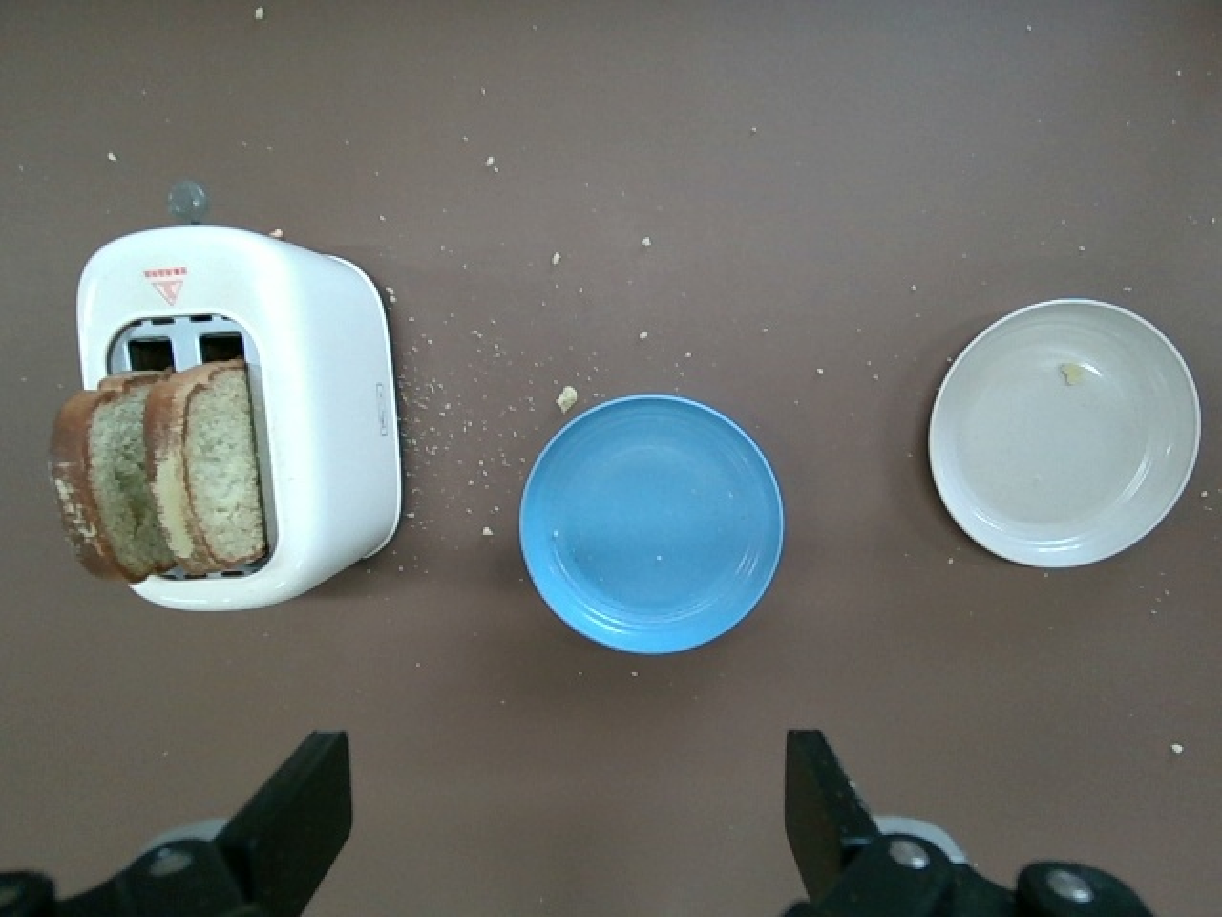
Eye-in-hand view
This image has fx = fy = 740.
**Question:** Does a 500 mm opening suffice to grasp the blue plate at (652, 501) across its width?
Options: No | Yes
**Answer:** Yes

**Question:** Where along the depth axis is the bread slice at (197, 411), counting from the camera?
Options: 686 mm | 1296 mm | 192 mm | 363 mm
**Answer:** 363 mm

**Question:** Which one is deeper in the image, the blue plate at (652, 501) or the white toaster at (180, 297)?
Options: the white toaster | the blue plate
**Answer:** the blue plate

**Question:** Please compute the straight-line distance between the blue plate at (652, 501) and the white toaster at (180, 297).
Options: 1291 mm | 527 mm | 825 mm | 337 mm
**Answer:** 337 mm

